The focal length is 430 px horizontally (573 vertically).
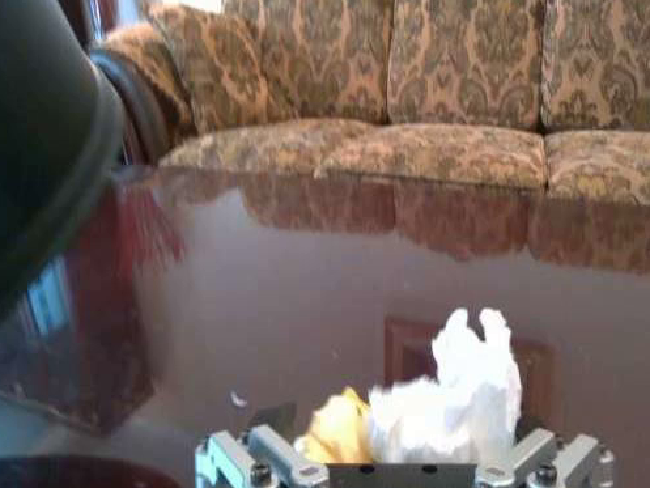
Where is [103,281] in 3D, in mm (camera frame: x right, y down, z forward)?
(-234, 31, 475)

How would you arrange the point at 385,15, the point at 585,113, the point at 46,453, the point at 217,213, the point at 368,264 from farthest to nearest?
1. the point at 385,15
2. the point at 585,113
3. the point at 217,213
4. the point at 368,264
5. the point at 46,453

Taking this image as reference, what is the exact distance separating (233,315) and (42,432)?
14.8 cm

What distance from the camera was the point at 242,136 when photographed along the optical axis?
1.313 meters

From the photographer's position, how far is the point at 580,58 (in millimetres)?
1295

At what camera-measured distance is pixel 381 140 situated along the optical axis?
1179mm

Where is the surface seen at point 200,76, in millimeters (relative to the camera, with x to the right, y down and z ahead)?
(-398, -407, 1452)

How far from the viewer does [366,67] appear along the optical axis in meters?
1.620

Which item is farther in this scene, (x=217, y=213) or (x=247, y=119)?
(x=247, y=119)

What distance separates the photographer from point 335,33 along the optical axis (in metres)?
1.656

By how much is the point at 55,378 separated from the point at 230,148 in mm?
983

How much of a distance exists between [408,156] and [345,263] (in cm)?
62.5

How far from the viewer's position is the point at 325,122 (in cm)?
156.0

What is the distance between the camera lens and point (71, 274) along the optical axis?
1.643 ft

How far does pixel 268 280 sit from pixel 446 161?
67.4cm

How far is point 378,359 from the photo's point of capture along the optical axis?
31.5 cm

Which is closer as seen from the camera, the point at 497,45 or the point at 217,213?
the point at 217,213
